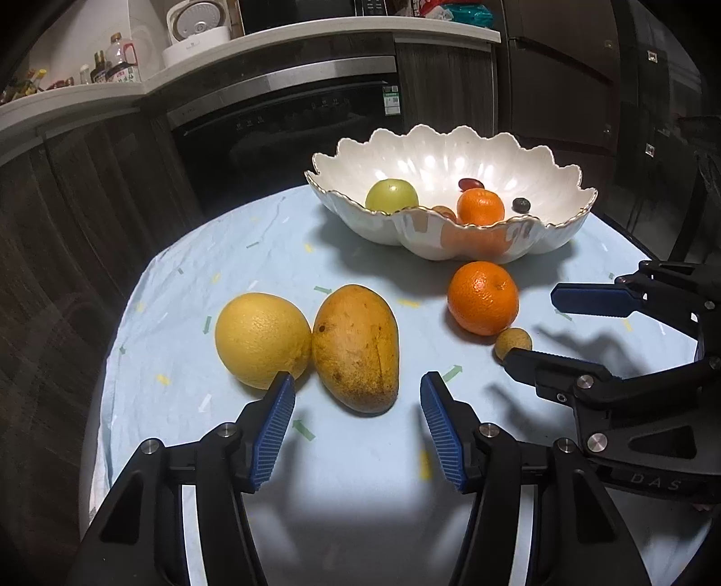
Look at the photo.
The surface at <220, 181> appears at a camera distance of 60 centimeters.
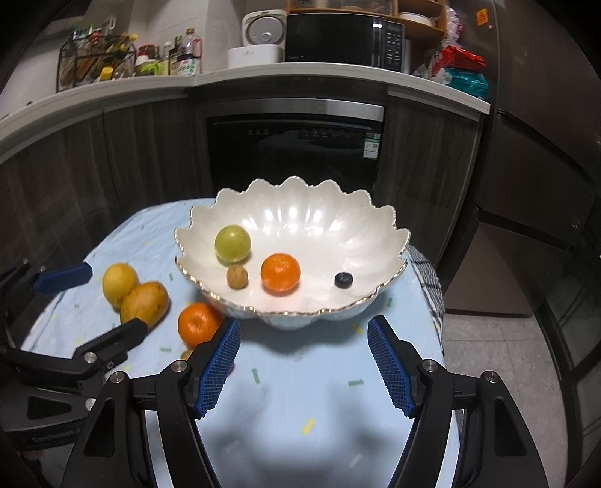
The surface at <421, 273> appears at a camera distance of 31 centimeters.
